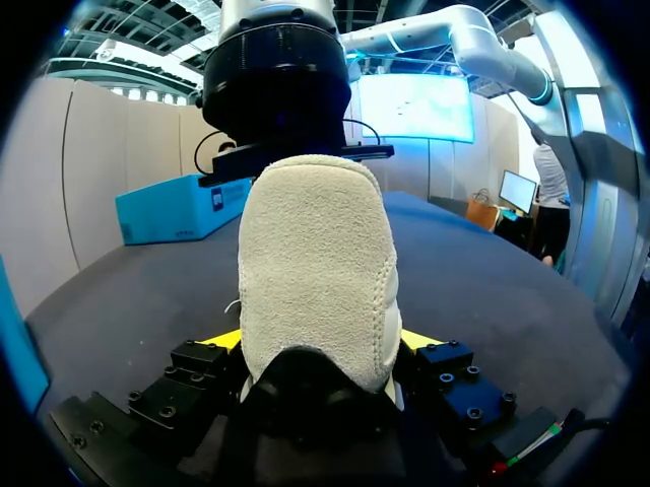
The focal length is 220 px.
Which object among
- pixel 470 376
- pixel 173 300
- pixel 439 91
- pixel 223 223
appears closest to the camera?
pixel 470 376

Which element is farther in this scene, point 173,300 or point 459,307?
point 173,300

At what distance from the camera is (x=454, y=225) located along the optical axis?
0.432 m

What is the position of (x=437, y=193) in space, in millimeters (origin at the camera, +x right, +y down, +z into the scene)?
(1166, -565, 1935)

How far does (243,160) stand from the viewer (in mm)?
124

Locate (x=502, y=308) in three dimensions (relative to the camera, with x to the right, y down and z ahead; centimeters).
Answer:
(18.1, 6.2, 15.5)

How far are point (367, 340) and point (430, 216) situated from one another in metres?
0.541

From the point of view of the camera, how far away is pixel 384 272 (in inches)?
2.56

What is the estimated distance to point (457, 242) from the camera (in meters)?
0.331

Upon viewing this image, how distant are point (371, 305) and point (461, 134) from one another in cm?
203.4

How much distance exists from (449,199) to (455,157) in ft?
2.879

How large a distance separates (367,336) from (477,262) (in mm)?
291

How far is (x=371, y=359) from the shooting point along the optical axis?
6.0cm

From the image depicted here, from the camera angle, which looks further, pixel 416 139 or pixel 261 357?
pixel 416 139

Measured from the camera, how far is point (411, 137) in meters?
1.606

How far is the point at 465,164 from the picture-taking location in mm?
1820

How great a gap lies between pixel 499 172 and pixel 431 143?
0.996 meters

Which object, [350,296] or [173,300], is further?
[173,300]

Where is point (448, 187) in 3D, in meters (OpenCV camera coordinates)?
(1.263, -0.619, 1.849)

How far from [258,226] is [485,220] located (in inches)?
75.48

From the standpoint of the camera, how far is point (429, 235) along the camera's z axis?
370 mm

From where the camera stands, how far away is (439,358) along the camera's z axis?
0.060m

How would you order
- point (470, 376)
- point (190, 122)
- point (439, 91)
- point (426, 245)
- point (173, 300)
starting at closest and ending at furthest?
point (470, 376), point (173, 300), point (426, 245), point (439, 91), point (190, 122)
